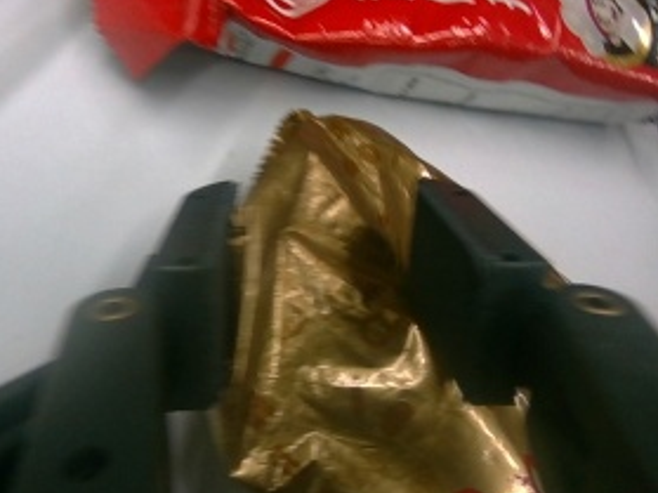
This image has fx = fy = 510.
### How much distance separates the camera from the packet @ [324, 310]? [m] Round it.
0.09 m

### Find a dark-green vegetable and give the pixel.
dark-green vegetable not visible

